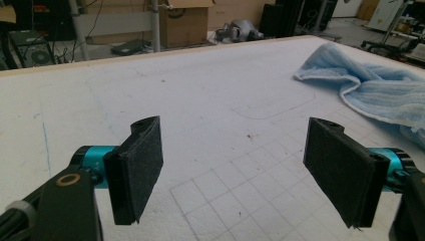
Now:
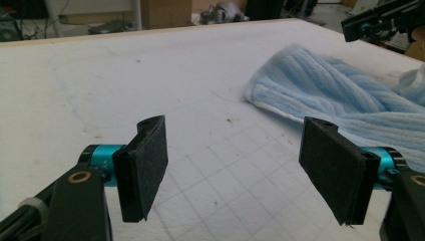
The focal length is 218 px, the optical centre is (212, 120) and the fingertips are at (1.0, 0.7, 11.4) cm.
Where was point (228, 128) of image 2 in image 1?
[248, 143]
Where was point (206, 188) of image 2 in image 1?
[231, 199]
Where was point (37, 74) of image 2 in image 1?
[77, 95]
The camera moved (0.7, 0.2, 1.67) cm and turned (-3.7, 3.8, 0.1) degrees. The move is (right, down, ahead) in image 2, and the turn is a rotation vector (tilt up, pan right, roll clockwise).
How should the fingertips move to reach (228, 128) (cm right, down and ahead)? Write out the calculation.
Match in image 1: (248, 143)
Lens distortion: small
With the camera's turn undone = (248, 143) rotated by (3.7, -3.8, -0.1) degrees = (233, 129)
Disparity in x = 233 - 228 = 5 px, too small to triangulate
Depth ~ 20.4 cm
Right of the camera = (x - centre x) * depth / focal length = (228 - 212) * 20.4 / 218 = 1.5 cm
Down from the camera = (y - centre y) * depth / focal length = (128 - 120) * 20.4 / 218 = 0.7 cm
From the fingertips = (right, down, depth) - fingertips = (1.5, 0.7, 20.4) - (1.0, 0.7, 11.4) = (0.5, 0.0, 9.0) cm
Between the fingers? no
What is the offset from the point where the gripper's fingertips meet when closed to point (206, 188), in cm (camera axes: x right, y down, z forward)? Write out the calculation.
Match in image 1: (231, 199)
Lens distortion: small
With the camera's turn undone = (231, 199) rotated by (3.7, -3.8, -0.1) degrees = (216, 183)
Disparity in x = 216 - 206 = 10 px
Pixels from centre = 216 - 212 = 4 px
Depth = (focal length * move right - pixels from centre * move ahead) / disparity = (218 * 0.7 - 4 * 1.67) / 10 = (152.6 - 6.68) / 10 = 145.92 / 10 = 14.6 cm
Right of the camera = (x - centre x) * depth / focal length = (206 - 212) * 14.6 / 218 = -0.4 cm
Down from the camera = (y - centre y) * depth / focal length = (188 - 120) * 14.6 / 218 = 4.6 cm
From the fingertips = (right, down, depth) - fingertips = (-0.4, 4.6, 14.6) - (1.0, 0.7, 11.4) = (-1.4, 3.9, 3.2) cm
Between the fingers? no
